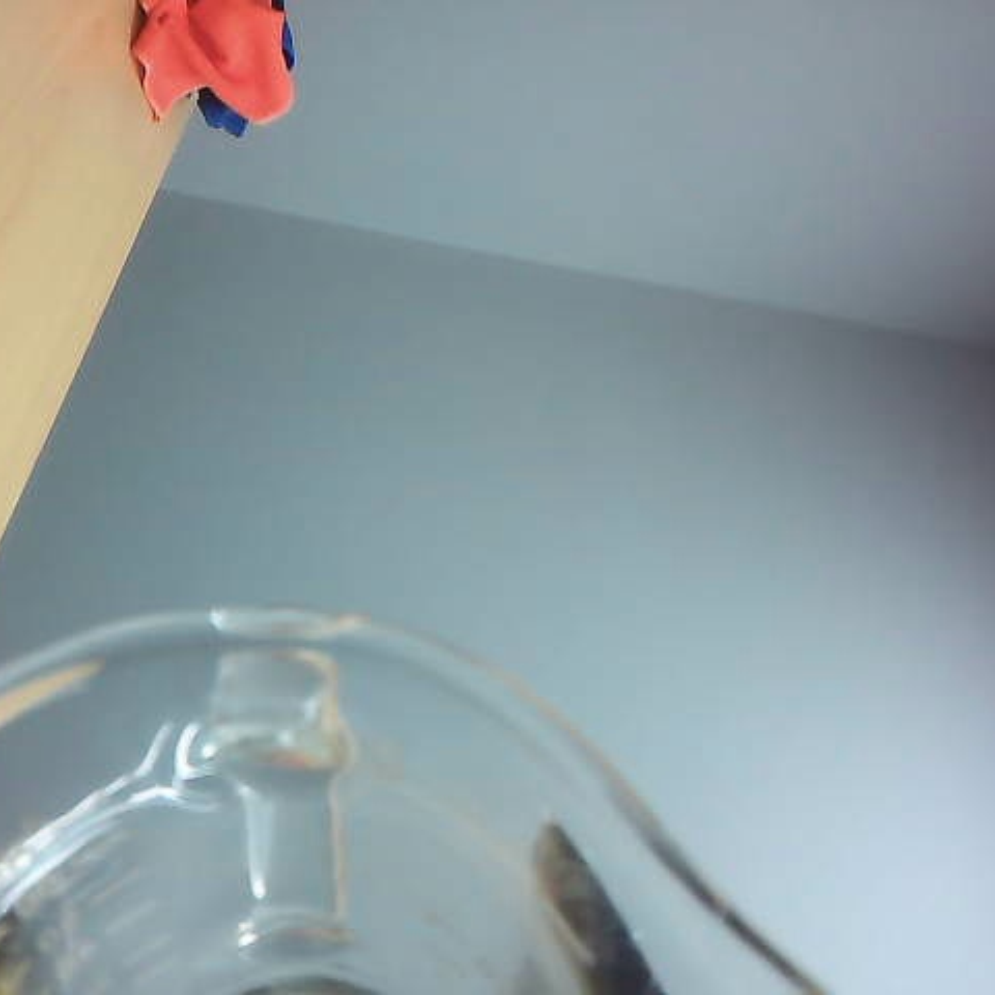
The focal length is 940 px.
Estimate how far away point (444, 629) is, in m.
1.833
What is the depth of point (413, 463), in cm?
204.8
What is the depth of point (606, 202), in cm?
221.9
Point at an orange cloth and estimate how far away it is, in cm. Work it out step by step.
Location: (220, 46)
Edge pixels: (139, 61), (282, 61)
Size in pixels = 282 - 139 = 143 px
True size ≈ 12.0 cm
Distance = focal length · true size / size in pixels = 940 · 12.0 / 143 = 78.9 cm
